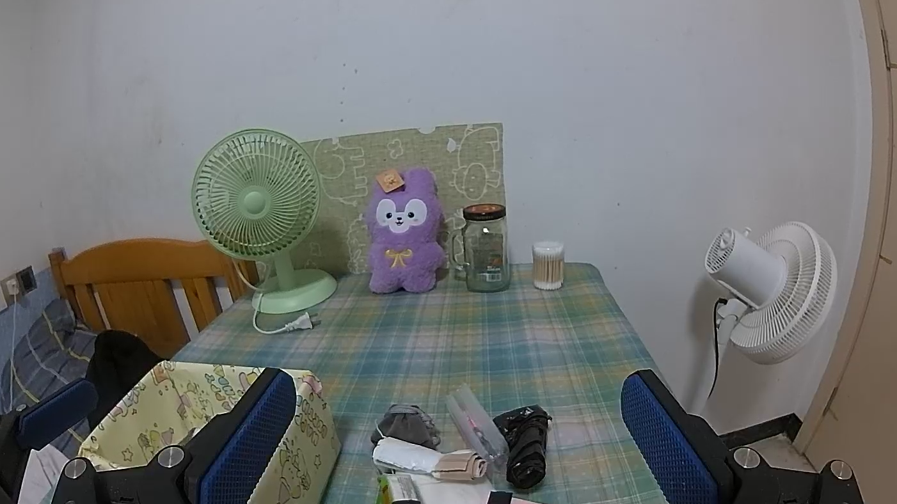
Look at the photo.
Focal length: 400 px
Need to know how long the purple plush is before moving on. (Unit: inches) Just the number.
9
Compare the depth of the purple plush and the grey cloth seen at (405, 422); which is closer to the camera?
grey cloth
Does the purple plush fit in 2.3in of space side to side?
no
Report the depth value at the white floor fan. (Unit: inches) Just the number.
22
